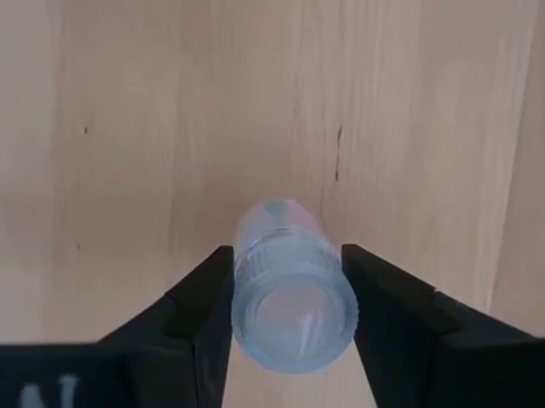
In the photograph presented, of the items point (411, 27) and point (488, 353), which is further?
point (411, 27)

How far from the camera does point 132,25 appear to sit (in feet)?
0.468

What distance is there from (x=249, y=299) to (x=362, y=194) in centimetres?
8.3

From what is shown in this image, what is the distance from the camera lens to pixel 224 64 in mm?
146

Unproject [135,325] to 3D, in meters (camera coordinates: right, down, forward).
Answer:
(-0.023, 0.021, 0.060)

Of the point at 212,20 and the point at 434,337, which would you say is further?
the point at 212,20

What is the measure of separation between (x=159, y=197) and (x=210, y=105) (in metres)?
0.043

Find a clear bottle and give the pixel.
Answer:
(290, 282)

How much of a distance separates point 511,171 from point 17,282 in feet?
0.706

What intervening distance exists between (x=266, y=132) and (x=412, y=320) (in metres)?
0.100

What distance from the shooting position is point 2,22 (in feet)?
0.461

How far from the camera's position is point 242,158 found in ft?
0.491

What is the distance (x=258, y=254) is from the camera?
0.096 m

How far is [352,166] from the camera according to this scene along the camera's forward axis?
0.152 meters

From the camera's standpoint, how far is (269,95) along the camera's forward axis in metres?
0.148

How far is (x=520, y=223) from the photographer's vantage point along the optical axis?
157mm

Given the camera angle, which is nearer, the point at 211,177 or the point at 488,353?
the point at 488,353

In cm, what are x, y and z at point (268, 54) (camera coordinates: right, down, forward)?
(-0.2, -6.0, 14.6)
